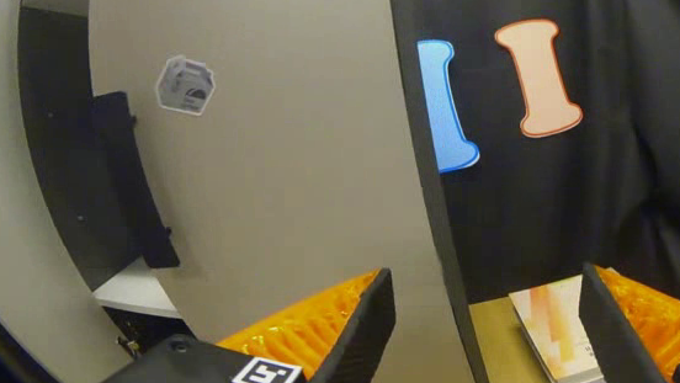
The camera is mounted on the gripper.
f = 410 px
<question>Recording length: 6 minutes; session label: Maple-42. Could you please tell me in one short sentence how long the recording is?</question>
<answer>The recording is 6 minutes long.</answer>
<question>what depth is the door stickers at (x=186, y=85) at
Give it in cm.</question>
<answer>28.7 centimetres</answer>
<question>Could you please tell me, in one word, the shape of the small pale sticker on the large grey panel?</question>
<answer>Hexagonal</answer>
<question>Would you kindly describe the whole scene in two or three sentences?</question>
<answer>A large grey panel with a small pale sticker fills much of the view, with dark surfaces to its left. To the right, a blue cutout and an orange one stand out against black fabric, above a flat, light-coloured object on a yellowish surface. Two gripper fingers with orange pads reach in from the bottom of the view.</answer>
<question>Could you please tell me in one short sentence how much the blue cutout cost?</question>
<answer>I'm sorry, but I can't tell its price from the photo.</answer>
